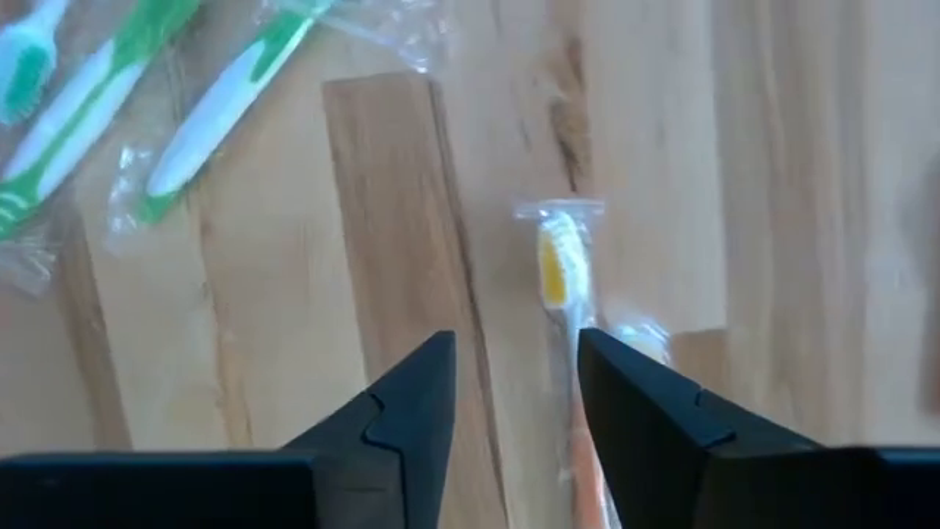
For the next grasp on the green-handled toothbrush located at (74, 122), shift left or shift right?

left

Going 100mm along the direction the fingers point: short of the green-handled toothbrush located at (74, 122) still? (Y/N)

N

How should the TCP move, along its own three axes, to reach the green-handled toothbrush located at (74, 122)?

left 140mm / up 45mm / forward 60mm

